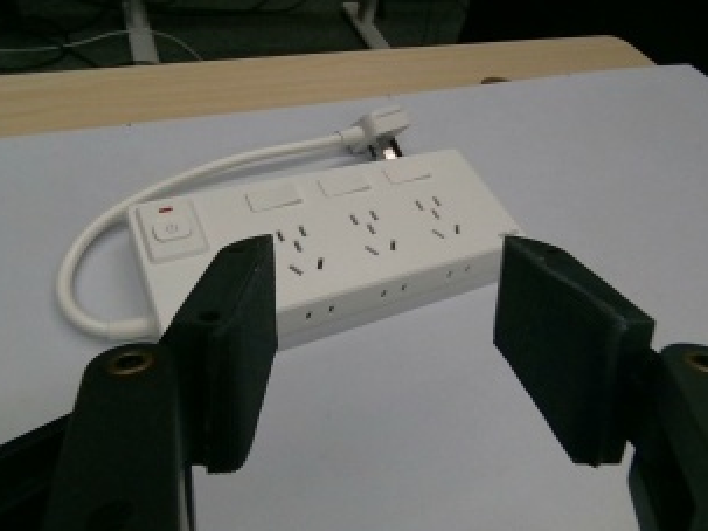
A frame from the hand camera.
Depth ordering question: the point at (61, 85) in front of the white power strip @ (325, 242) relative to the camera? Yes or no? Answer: no
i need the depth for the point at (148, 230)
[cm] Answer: 25.2 cm
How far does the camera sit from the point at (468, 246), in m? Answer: 0.289 m
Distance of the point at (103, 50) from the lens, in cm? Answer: 151.2 cm
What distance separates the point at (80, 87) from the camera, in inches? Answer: 15.1 in
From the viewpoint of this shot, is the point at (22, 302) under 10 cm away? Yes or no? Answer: no
